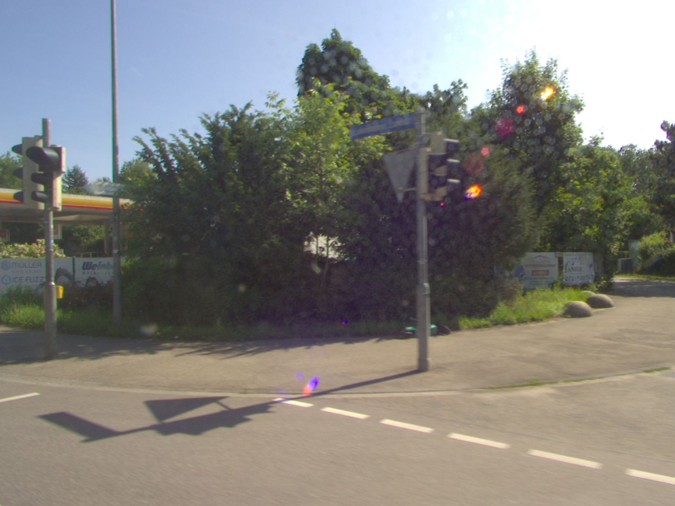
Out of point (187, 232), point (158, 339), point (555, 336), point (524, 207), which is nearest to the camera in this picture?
point (555, 336)

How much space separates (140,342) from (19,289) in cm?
795

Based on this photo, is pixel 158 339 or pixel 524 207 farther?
pixel 524 207

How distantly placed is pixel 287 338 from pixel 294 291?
6.21 feet

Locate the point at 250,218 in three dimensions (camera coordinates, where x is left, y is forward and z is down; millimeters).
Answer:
(1791, 10244, -699)

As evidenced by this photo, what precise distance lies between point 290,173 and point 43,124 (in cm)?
438

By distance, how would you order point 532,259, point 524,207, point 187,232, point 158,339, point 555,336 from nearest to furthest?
point 555,336 → point 158,339 → point 187,232 → point 524,207 → point 532,259

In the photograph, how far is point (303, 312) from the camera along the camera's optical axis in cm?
1158

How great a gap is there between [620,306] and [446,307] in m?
5.93

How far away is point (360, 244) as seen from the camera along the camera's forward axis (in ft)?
39.3

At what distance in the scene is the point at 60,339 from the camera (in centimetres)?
991

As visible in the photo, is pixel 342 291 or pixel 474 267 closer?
pixel 342 291

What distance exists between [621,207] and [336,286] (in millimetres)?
13629

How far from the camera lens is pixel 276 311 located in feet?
37.3

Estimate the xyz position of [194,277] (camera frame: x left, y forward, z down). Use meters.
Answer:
(3.20, 11.31, 0.54)

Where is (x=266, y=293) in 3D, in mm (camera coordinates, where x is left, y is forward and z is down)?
(1597, 11227, 905)

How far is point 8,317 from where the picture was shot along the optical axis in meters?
12.8

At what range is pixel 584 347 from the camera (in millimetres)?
7713

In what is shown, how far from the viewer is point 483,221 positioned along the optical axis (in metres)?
11.4

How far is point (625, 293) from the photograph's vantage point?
17.2 m

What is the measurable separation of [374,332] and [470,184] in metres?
4.25

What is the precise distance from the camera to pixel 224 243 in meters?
11.4

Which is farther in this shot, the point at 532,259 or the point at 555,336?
the point at 532,259
